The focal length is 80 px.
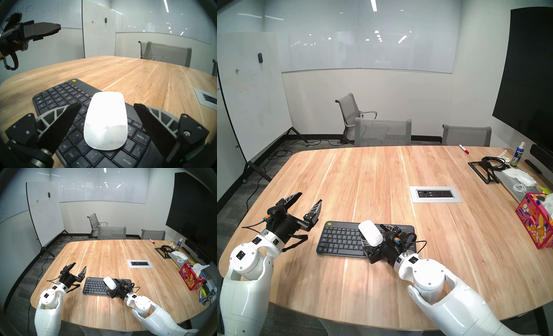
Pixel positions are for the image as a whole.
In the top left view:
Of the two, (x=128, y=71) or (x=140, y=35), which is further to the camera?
(x=140, y=35)

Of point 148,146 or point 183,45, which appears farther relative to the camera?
point 183,45

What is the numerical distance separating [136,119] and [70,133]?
3.95 inches

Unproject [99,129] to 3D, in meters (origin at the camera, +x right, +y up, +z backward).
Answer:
(-0.009, -0.057, -0.096)

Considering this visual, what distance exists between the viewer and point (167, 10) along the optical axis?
160.8 cm

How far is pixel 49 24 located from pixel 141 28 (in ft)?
9.118

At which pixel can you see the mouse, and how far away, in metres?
(106,121), 0.103 metres

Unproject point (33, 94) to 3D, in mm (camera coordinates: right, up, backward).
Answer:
(-222, -37, -215)

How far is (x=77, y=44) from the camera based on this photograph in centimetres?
197.3

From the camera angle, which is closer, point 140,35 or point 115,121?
point 115,121

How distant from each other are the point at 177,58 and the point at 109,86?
2.705 ft

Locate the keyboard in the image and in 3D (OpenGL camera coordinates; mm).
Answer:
[65, 97], at (-93, -34, -179)

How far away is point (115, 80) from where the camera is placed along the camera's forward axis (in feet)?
1.029

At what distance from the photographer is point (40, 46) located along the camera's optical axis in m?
1.376

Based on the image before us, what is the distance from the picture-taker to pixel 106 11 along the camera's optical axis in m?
1.997

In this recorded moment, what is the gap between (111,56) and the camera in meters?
0.869

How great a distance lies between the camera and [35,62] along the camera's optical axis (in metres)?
1.391

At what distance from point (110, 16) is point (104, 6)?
1.161 feet

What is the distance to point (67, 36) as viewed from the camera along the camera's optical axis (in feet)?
5.667
